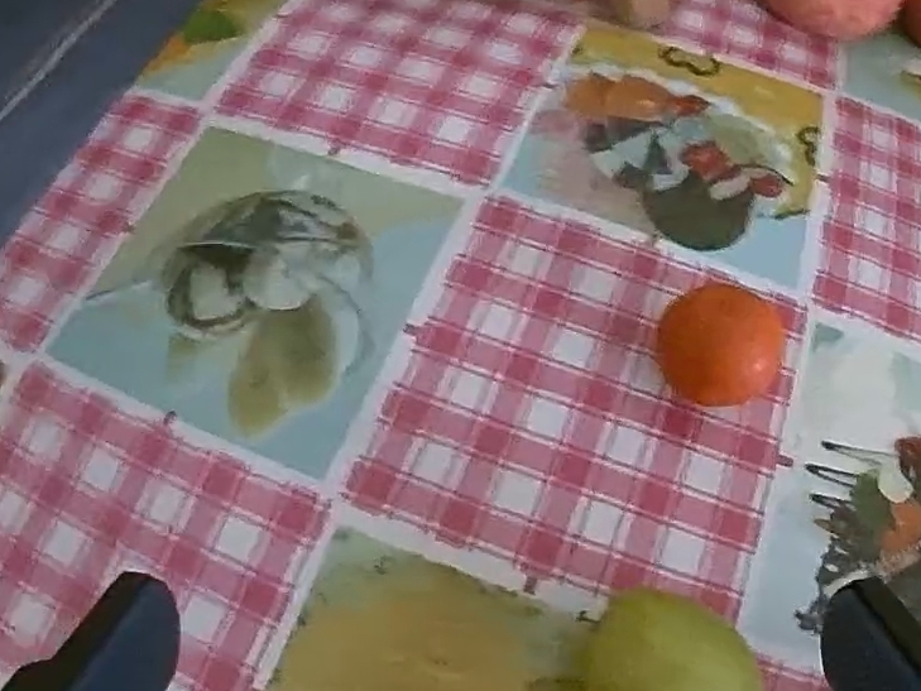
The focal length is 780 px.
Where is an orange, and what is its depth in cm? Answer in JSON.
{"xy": [722, 336], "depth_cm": 21.4}
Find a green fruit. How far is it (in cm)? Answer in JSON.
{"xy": [666, 667], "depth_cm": 16.6}
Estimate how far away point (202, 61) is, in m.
0.30
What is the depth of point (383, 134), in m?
0.28
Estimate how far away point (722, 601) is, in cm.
20.7
